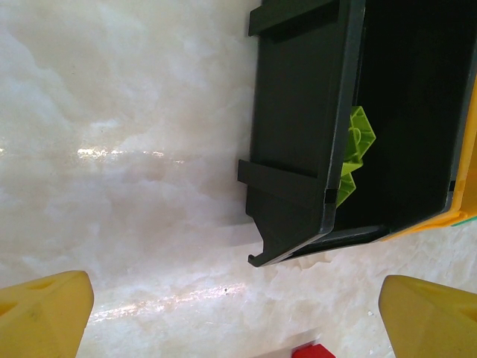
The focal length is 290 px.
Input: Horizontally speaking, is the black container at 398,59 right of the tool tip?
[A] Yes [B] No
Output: A
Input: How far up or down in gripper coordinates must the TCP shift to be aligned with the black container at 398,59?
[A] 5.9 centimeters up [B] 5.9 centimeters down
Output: A
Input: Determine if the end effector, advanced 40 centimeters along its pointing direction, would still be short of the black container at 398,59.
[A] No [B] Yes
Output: A
